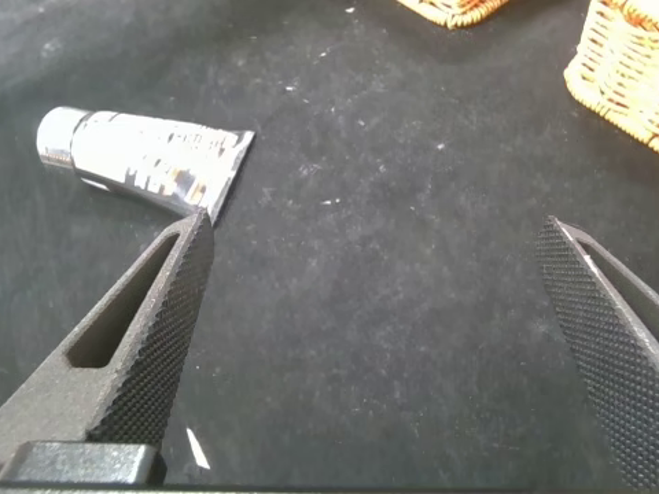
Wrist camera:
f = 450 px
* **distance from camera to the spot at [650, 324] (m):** 0.086
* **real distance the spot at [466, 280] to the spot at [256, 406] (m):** 0.122
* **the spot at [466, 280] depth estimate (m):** 0.222
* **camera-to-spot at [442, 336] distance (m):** 0.212
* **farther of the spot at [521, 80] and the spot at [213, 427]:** spot at [521, 80]
